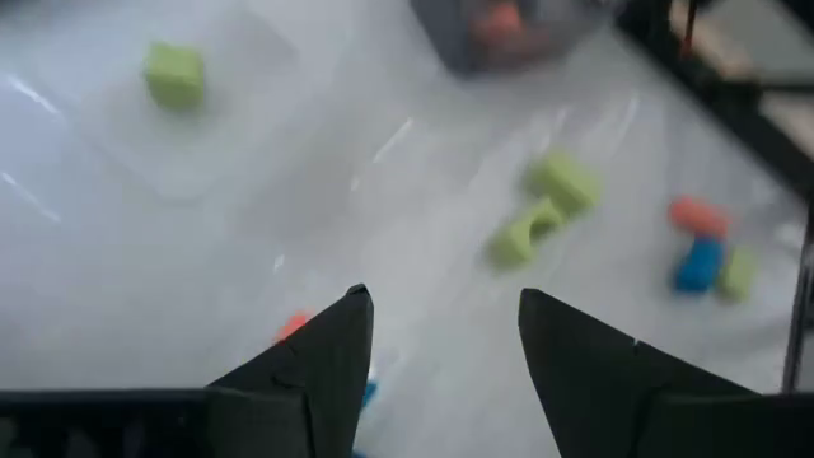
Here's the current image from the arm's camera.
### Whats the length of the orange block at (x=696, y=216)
7.0 centimeters

